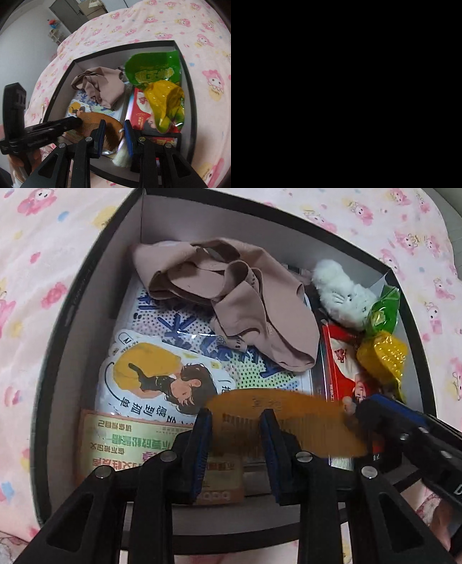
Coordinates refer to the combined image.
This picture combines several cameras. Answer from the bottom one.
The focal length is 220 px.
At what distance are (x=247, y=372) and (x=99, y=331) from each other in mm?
111

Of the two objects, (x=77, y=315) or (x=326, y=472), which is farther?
(x=77, y=315)

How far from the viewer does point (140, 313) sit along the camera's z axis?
0.15 metres

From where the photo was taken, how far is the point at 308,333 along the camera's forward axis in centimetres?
16.9

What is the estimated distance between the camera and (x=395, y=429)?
4.07 inches

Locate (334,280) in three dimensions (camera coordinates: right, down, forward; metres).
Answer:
(0.103, -0.093, 0.185)

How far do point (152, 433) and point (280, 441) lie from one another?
0.259 feet

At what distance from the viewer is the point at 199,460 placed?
80 millimetres

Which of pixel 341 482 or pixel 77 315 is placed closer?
pixel 341 482

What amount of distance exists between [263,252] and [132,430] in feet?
0.54

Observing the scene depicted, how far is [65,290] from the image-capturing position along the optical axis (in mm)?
160

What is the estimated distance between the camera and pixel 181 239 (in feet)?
0.56

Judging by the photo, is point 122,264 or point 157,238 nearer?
point 122,264

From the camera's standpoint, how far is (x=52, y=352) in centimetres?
7.3

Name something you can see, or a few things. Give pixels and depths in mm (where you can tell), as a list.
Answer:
- black rectangular cardboard box [57, 355]: 77 mm
- white fluffy toy [343, 294]: 185 mm
- crumpled dusty-pink cloth [235, 298]: 141 mm
- pink cartoon-print quilt [21, 234]
- curved amber wooden comb [284, 425]

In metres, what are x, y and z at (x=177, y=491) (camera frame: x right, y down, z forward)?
(-0.018, 0.039, 0.065)

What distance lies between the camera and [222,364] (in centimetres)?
15.9
